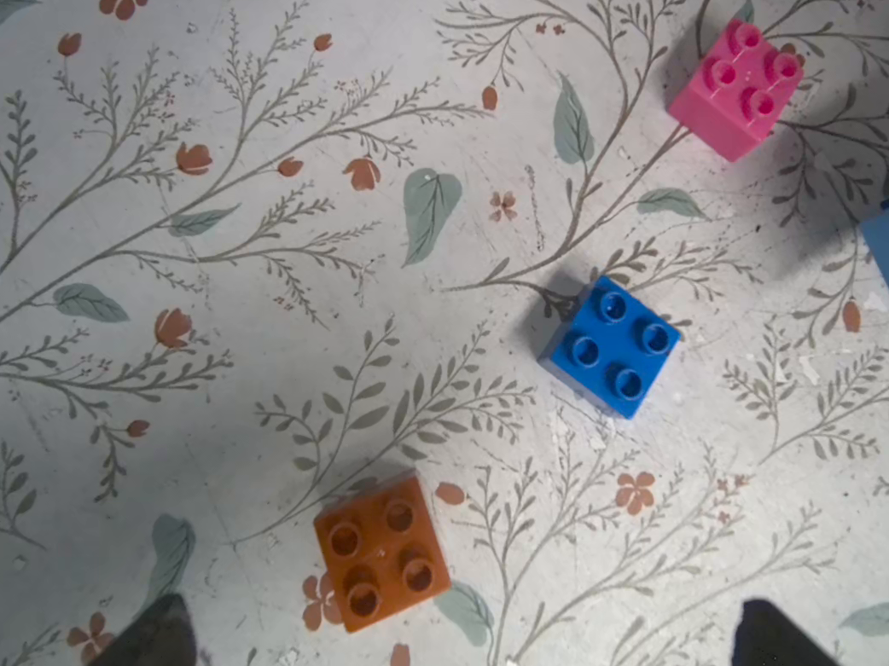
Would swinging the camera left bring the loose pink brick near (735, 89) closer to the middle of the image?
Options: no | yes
no
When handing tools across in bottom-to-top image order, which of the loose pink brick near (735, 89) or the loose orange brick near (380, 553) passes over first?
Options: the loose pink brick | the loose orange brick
the loose orange brick
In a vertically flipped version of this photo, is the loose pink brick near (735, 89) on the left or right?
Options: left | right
right
